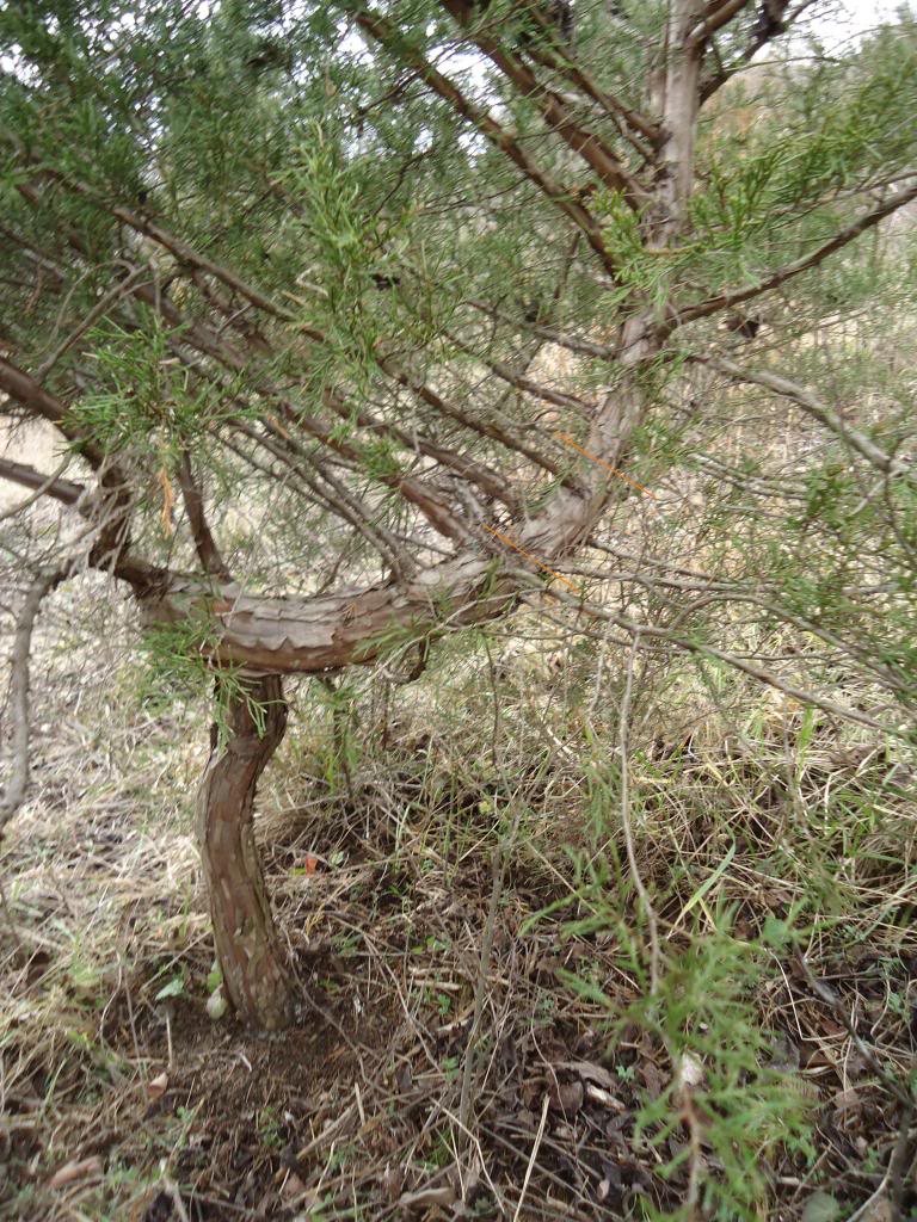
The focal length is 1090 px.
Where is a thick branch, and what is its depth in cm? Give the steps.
Location: (199, 523)
Endpoints: (182, 456), (221, 579)
Apparent size = √((221 - 182)² + (579 - 456)²) = 129 px
Actual size ≈ 16.0 cm
Distance from the camera = focal length · actual size / apparent size = 1090 · 16.0 / 129 = 135.2 cm
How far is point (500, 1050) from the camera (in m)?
1.62
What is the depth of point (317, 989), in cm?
176.0
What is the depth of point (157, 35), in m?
1.14
